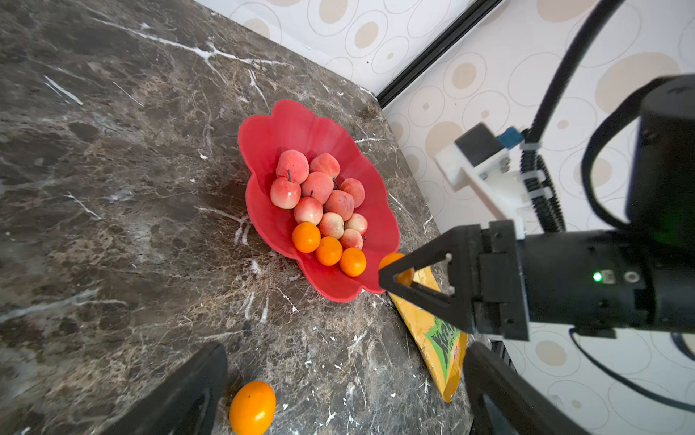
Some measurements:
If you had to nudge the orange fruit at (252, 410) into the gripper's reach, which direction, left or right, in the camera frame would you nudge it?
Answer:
right
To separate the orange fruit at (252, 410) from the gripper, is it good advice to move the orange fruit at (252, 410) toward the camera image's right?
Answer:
no
